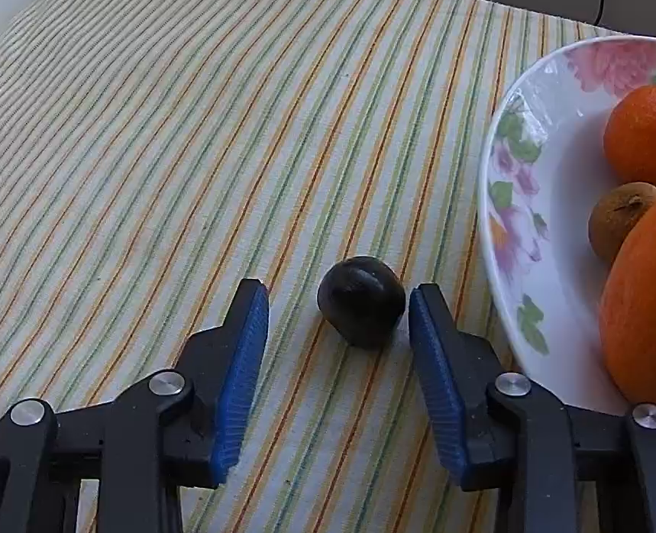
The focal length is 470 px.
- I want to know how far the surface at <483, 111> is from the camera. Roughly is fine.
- 17 centimeters
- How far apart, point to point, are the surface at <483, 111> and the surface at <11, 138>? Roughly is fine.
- 22 centimeters
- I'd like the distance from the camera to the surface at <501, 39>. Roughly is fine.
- 19 centimeters
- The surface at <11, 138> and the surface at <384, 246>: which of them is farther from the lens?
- the surface at <11, 138>
